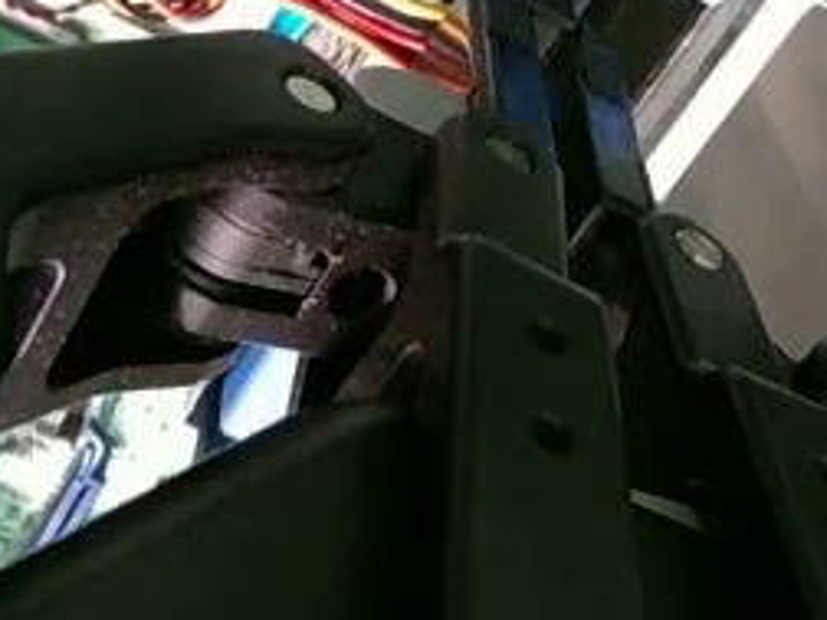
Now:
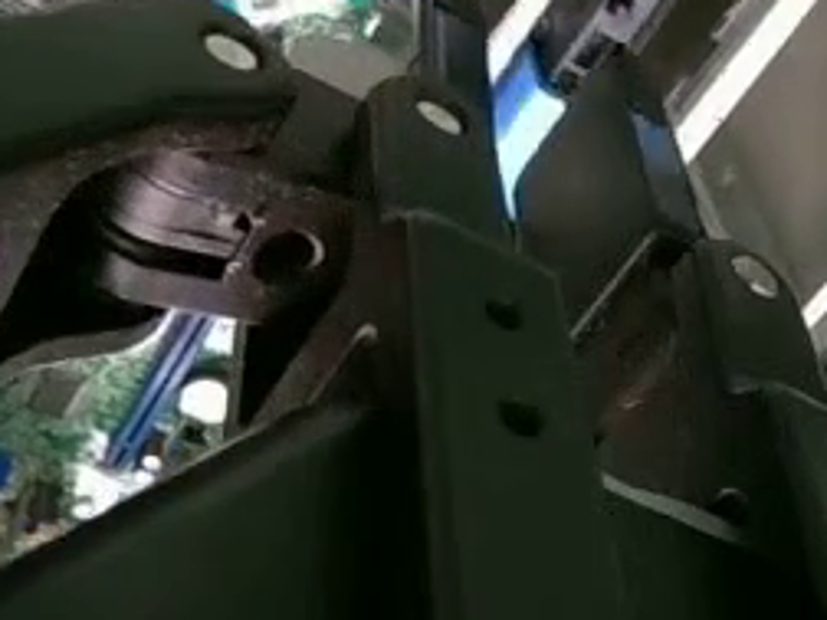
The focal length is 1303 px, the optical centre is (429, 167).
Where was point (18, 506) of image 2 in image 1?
out of view
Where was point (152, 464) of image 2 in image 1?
out of view
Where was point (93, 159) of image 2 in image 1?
on the gripper
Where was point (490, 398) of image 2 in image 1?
on the gripper
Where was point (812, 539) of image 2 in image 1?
on the gripper
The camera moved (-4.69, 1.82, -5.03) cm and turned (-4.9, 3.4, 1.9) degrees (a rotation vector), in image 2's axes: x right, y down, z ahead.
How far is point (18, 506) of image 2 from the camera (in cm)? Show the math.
In image 1: out of view, so can't triangulate
Depth by eye ≈ 46.9 cm
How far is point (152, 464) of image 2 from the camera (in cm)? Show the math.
In image 1: out of view, so can't triangulate
Depth by eye ≈ 46.0 cm
